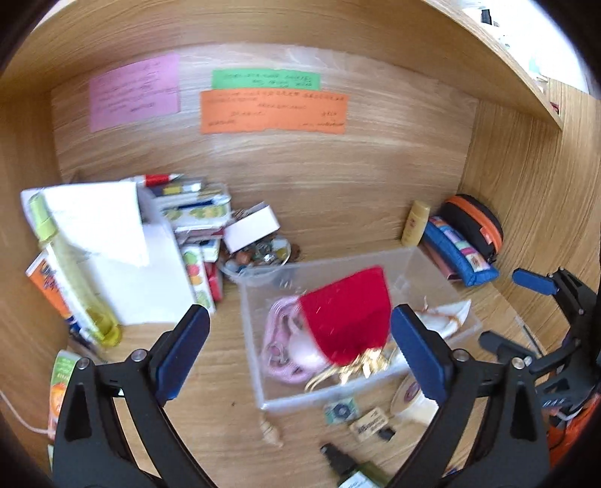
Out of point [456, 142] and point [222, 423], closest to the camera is point [222, 423].
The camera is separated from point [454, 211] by 39.3 cm.
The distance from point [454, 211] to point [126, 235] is 51.8 cm.
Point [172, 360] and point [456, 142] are 54.5 cm apart.
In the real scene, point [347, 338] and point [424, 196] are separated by 38.8 cm, point to point.
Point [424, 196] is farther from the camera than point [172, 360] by 36.5 cm.
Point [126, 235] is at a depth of 14.2 cm.
